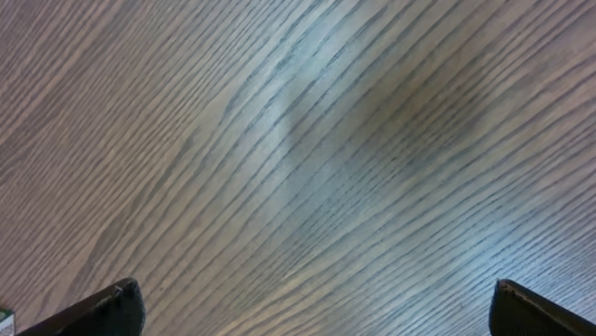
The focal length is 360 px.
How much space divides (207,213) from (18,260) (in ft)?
0.583

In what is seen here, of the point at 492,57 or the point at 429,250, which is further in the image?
the point at 429,250

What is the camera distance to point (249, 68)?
0.233 m

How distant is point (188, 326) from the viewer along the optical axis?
296mm

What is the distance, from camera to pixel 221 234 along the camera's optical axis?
26.8cm

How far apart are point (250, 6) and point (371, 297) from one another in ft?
0.703

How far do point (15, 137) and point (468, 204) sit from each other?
0.330m

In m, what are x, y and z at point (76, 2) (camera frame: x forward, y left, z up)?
(0.242, 0.145, 0.109)

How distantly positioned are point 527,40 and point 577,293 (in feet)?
0.560

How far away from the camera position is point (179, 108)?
24.8cm

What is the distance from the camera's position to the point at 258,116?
240 millimetres

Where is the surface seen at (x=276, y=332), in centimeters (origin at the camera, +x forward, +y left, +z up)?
(28.2, 1.7, -12.8)

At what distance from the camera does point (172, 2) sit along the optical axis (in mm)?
231

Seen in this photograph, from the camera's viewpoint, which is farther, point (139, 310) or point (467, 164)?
point (467, 164)

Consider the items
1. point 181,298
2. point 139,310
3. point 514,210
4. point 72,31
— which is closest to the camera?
point 139,310

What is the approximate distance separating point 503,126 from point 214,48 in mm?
188

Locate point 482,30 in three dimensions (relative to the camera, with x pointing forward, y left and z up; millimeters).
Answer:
(203, -107, 80)

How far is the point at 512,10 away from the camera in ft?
0.648

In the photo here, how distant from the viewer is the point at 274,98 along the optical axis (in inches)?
9.26

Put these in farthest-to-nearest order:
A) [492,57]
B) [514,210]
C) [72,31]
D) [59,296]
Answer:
[59,296]
[72,31]
[514,210]
[492,57]

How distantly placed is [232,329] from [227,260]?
0.062 meters

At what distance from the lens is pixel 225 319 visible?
28.8cm

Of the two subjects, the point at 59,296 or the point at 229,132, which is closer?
the point at 229,132
